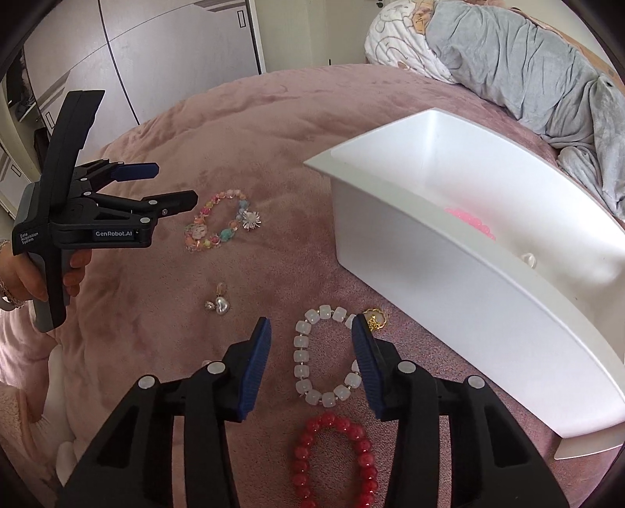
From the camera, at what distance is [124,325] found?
0.171 meters

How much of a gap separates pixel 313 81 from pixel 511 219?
1.705 feet

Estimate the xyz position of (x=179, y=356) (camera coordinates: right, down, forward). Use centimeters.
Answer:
(-10.4, 7.5, 15.6)

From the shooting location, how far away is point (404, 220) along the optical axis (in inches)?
4.04

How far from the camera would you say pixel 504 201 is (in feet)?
0.588

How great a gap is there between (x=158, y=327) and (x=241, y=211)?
0.139m

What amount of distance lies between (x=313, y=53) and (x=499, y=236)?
102.20 inches

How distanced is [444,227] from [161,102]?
1.760 m

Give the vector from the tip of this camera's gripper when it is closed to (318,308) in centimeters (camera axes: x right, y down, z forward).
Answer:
(0.3, -0.1, 4.4)

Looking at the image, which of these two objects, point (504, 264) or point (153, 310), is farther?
point (153, 310)

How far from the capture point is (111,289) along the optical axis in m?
0.195

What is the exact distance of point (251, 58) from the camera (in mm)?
1171

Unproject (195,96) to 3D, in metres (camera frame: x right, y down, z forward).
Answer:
(-0.283, -0.394, 0.428)

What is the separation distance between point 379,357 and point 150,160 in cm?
44.8

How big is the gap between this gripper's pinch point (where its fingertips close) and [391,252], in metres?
0.059

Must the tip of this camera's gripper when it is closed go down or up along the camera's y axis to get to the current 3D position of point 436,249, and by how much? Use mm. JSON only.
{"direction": "up", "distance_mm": 41}

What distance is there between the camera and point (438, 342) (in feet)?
0.485

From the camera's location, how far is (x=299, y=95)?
426 millimetres

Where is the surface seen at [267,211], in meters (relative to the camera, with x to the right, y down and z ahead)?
(-0.044, -0.048, 0.233)

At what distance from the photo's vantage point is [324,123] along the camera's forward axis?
34.9 centimetres

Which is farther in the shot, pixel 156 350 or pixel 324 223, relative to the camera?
pixel 324 223

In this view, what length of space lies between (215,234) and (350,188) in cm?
15.6

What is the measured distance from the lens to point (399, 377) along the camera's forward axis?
7.1 centimetres

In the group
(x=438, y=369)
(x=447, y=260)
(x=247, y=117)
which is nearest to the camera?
(x=447, y=260)

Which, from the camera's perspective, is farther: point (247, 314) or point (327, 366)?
point (247, 314)

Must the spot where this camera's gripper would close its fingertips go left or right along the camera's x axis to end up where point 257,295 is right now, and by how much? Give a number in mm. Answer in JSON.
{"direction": "left", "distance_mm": 44}

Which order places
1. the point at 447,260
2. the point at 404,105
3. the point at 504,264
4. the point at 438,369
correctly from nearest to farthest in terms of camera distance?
1. the point at 504,264
2. the point at 447,260
3. the point at 438,369
4. the point at 404,105
